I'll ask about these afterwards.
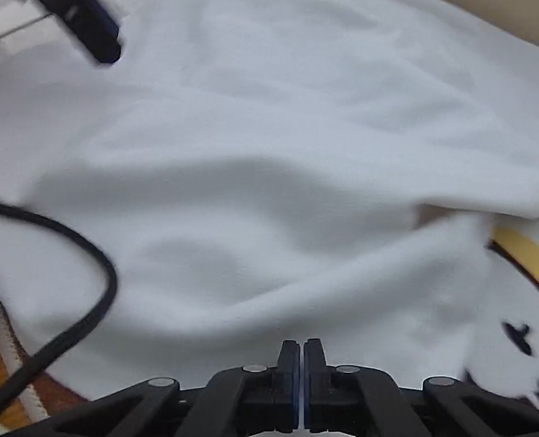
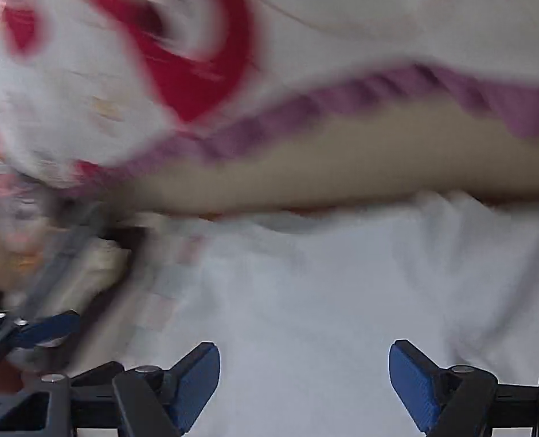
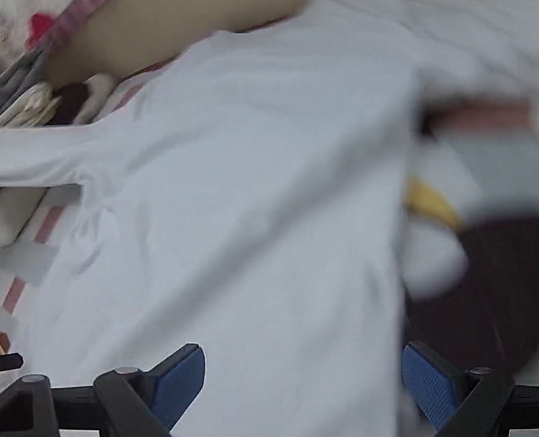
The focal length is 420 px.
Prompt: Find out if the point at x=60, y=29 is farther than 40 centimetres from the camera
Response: Yes.

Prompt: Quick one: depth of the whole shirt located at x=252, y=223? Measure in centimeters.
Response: The depth is 33.5 centimetres.

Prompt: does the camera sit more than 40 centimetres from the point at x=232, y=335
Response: No.

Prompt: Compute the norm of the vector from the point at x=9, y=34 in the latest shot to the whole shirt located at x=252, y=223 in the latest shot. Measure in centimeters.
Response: approx 85.5 centimetres

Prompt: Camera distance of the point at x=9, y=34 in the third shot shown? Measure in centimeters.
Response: Close to 79.0 centimetres.

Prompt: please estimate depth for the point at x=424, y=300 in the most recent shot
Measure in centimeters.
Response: That's 24.0 centimetres.

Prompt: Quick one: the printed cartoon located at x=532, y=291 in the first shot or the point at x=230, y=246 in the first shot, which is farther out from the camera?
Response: That's the printed cartoon located at x=532, y=291 in the first shot.

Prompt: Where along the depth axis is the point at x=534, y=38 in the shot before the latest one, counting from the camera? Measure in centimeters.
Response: 22.4 centimetres or so.

